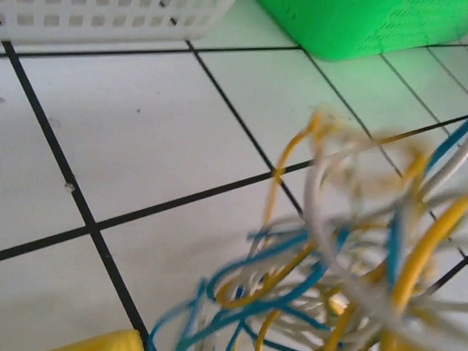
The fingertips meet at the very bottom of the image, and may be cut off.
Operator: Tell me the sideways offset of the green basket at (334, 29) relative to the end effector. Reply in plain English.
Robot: Roughly 4.9 centimeters to the right for the green basket at (334, 29).
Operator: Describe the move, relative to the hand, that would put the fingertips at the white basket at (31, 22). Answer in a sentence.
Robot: That's 10.5 centimeters to the left, 8.1 centimeters up and 11.2 centimeters forward.
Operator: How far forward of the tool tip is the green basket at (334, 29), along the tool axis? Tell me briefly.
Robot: Still 22.0 centimeters.
